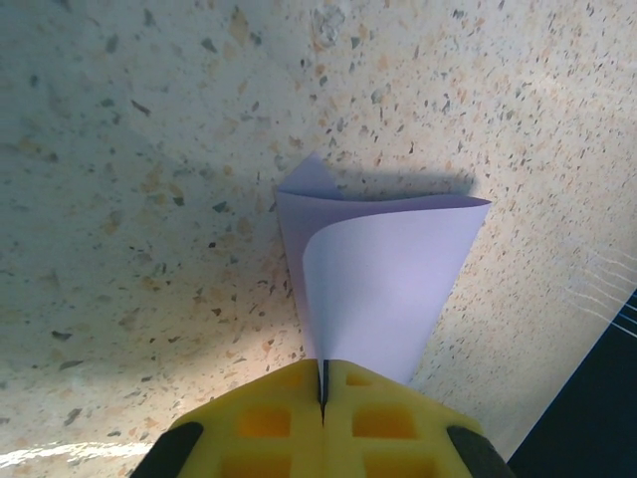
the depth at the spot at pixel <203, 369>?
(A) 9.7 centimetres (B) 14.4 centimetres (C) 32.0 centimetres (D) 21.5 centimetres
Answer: (A) 9.7 centimetres
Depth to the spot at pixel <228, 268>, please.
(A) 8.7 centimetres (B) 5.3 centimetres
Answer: (A) 8.7 centimetres
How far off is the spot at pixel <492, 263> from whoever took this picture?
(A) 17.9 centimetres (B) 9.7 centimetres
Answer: (A) 17.9 centimetres
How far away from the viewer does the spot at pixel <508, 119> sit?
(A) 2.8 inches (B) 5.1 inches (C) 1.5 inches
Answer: (B) 5.1 inches
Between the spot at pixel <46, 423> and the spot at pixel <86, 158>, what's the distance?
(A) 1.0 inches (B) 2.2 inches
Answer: (B) 2.2 inches
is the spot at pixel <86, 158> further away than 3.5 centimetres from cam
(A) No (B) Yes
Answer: (B) Yes
